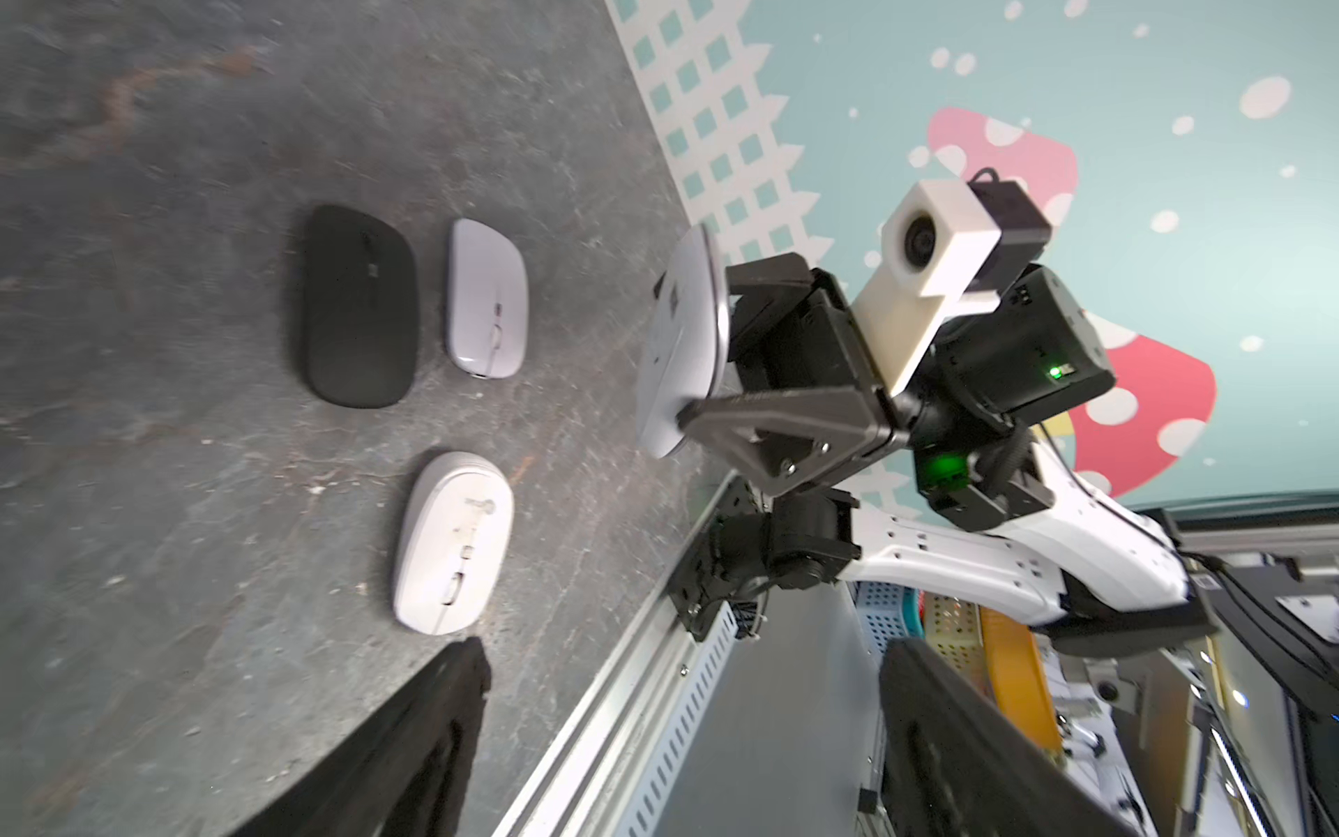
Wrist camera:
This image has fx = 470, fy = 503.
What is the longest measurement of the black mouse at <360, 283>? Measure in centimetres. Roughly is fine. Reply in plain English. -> It's about 11 cm long.
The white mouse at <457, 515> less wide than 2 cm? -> no
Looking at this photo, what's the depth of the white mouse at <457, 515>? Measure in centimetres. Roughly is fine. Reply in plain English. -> Close to 27 cm.
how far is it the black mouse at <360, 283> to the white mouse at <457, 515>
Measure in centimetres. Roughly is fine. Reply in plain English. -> I get 13 cm.
